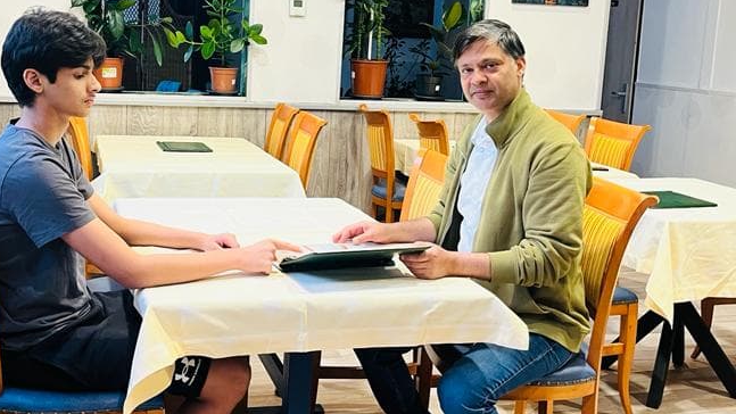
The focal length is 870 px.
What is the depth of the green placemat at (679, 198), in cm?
343.8
